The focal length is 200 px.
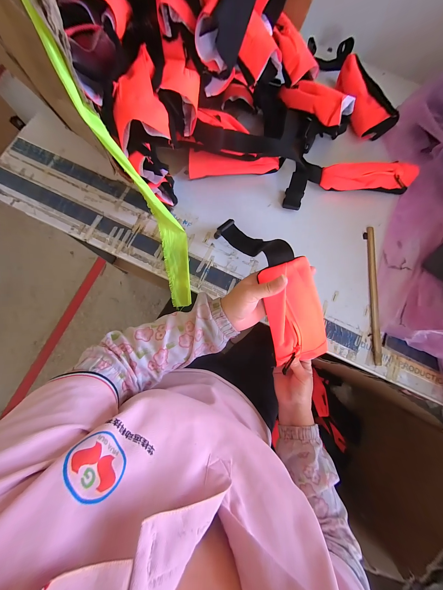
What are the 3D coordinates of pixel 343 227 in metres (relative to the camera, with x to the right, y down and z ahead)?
(0.310, -0.171, 0.507)

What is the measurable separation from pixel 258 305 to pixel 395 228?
0.468 metres

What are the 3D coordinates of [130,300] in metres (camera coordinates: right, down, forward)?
(-0.546, 0.031, 1.194)

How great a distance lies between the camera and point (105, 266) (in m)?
1.197

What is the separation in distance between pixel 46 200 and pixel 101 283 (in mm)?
783

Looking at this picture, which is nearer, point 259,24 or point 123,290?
point 259,24

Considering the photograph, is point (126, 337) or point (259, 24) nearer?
point (126, 337)

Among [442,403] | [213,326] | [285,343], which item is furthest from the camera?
[442,403]

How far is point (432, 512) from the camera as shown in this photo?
29.32 inches

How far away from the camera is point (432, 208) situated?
484mm

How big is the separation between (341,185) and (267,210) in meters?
0.189

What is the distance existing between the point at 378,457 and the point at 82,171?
5.154ft

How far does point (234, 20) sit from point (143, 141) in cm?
22.8

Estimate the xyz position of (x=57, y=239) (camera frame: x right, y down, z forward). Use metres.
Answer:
(-0.994, -0.335, 1.204)

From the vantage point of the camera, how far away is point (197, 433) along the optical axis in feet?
0.767

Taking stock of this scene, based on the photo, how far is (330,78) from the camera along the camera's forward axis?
583 mm

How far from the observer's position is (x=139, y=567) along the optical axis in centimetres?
11.6

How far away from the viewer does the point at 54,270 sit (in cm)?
117.8

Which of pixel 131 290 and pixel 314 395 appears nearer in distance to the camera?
pixel 314 395

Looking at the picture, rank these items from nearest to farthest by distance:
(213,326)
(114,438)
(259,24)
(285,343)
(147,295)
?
1. (114,438)
2. (213,326)
3. (285,343)
4. (259,24)
5. (147,295)

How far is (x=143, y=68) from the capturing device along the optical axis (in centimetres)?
31.8

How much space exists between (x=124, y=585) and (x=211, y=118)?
0.646 metres

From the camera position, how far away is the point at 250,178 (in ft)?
1.707
